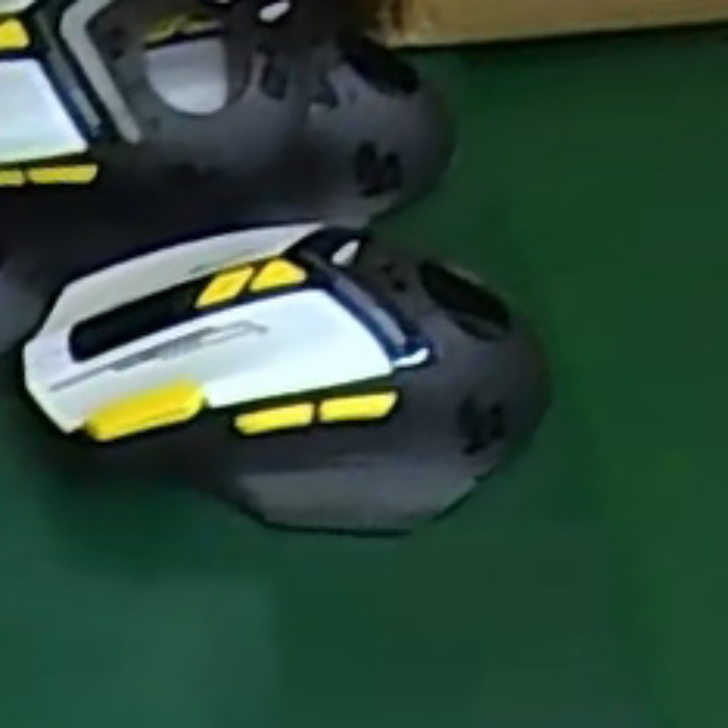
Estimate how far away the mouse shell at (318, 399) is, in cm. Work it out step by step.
Opposite edges: (63, 293), (520, 448)
Real span ≈ 11.0 cm
Span in pixels = sqrt((520 - 63)^2 + (448 - 293)^2) = 483 px
Focal length ≈ 1770 px
Distance from the camera = focal length * real span / span in pixels = 1770 * 11.0 / 483 = 40.3 cm
